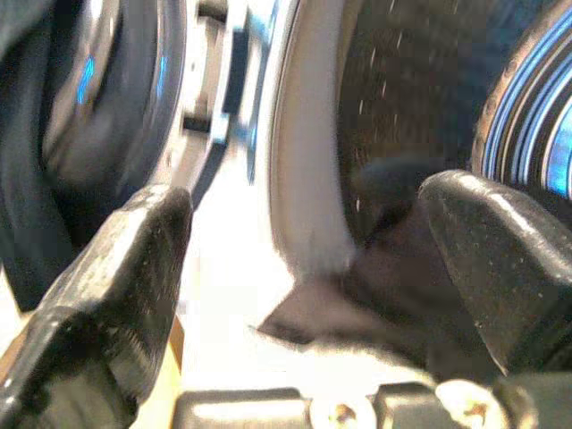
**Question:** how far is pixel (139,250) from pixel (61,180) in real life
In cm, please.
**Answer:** 26.6

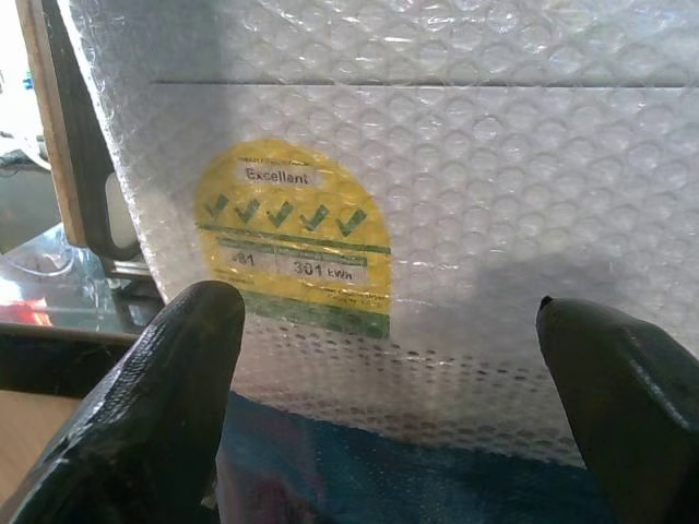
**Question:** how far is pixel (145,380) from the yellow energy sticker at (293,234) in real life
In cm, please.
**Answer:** 11.1

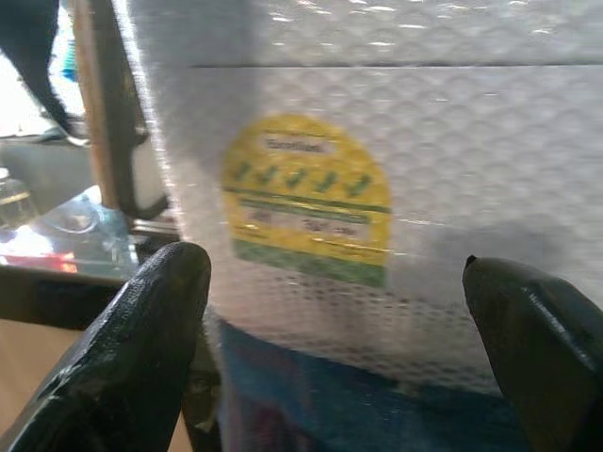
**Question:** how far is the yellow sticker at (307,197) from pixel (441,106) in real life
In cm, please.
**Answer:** 6.3

